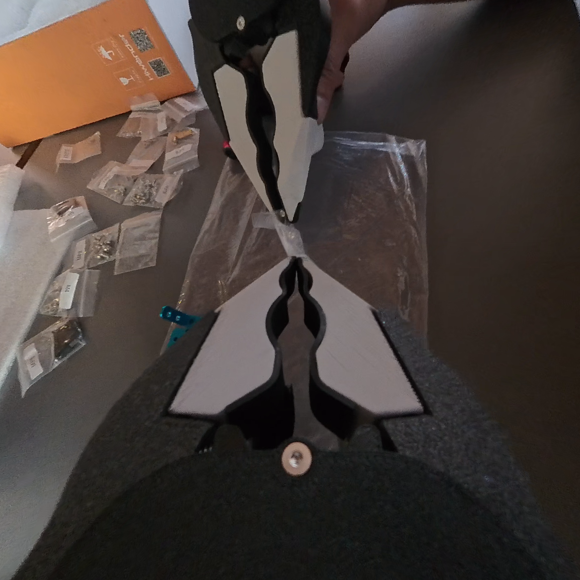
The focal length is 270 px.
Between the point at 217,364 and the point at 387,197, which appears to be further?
the point at 387,197

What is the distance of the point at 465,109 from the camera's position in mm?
204

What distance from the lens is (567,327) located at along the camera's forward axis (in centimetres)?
13.7

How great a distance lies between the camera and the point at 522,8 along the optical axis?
226mm

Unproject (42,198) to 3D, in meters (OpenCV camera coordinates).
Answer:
(-0.275, -0.103, 0.309)

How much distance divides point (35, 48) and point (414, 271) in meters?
0.410

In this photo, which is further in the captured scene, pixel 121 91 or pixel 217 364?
pixel 121 91

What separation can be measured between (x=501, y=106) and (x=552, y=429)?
0.223 m

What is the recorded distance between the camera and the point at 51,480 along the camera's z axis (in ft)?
0.606

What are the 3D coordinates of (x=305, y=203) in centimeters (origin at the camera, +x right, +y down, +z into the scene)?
(1.3, -6.9, 21.1)

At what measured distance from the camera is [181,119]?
0.941ft

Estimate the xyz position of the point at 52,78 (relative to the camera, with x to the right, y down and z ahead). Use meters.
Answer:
(-0.252, -0.225, 0.292)

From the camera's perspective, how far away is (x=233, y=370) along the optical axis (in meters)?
0.075

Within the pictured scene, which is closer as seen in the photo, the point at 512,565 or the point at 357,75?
the point at 512,565

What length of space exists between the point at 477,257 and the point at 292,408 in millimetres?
146

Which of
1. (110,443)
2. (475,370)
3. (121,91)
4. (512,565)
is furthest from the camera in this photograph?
(121,91)

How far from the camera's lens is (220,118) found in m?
0.181

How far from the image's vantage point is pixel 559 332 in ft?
0.450

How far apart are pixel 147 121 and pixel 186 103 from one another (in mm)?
51

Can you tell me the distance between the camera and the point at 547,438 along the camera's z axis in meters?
0.124

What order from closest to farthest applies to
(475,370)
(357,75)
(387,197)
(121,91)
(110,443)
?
(110,443) < (475,370) < (387,197) < (357,75) < (121,91)

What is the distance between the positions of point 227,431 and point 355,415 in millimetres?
31

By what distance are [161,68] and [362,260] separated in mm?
299
